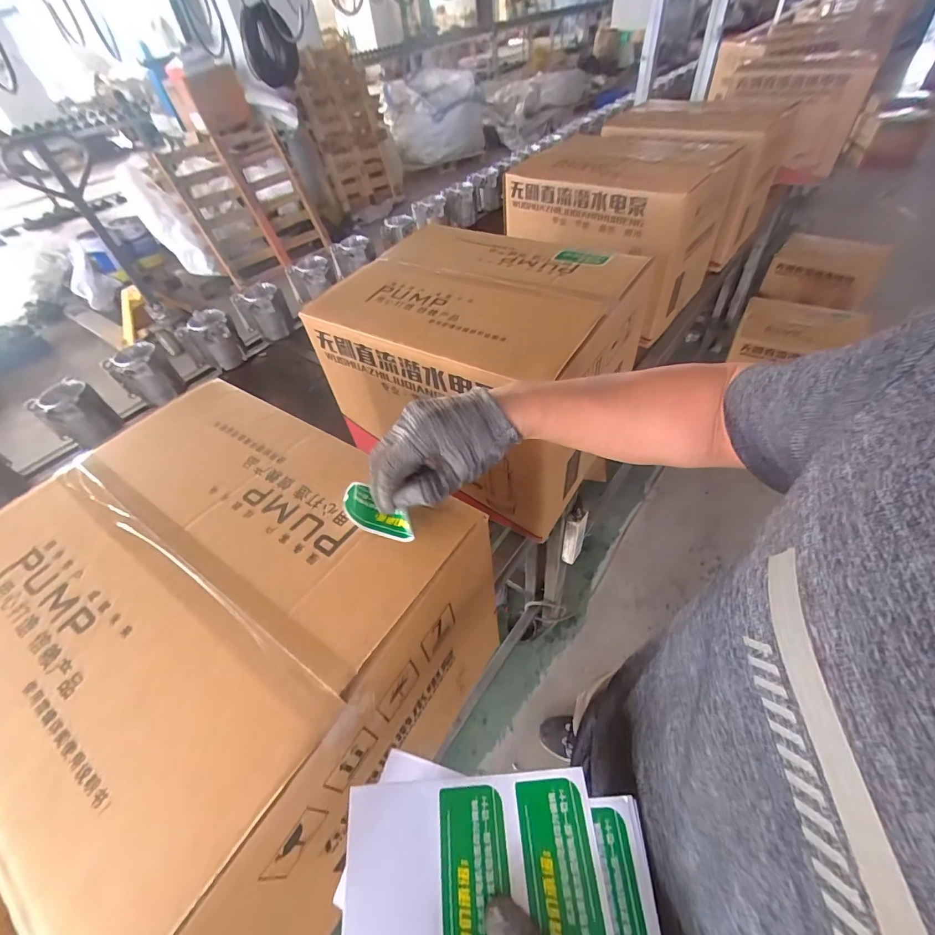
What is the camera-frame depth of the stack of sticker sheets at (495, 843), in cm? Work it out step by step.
Edges: (332, 898), (654, 898)
Real size across the view ≈ 19.9 cm
Size in the image = 654 - 332 = 322 px
Focal length ≈ 430 px
Depth = focal length × real size / size in the image = 430 × 19.9 / 322 = 26.6 cm
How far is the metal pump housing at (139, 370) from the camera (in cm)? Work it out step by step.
Edges: (125, 346), (164, 404)
Real size across the view ≈ 18.1 cm
Size in the image = √((164 - 125)² + (404 - 346)²) = 70 px
Depth = focal length × real size / size in the image = 430 × 18.1 / 70 = 111.2 cm
